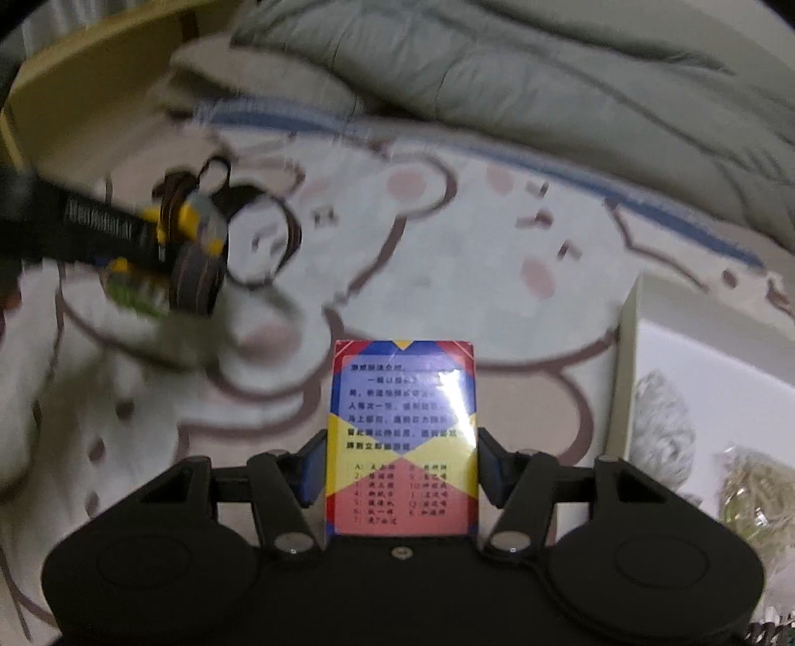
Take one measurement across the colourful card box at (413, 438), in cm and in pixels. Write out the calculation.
Real size ≈ 5.1 cm
Endpoints: (328, 438), (475, 438)
Size in pixels = 475 - 328 = 147 px
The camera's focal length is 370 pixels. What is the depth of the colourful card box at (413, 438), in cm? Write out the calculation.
Distance from the camera = focal length · real size / size in pixels = 370 · 5.1 / 147 = 12.8 cm
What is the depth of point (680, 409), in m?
0.18
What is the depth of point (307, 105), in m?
0.49
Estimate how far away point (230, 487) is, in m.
0.08
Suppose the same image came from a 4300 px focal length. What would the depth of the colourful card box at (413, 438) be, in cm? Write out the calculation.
Distance from the camera = focal length · real size / size in pixels = 4300 · 5.1 / 147 = 149.2 cm
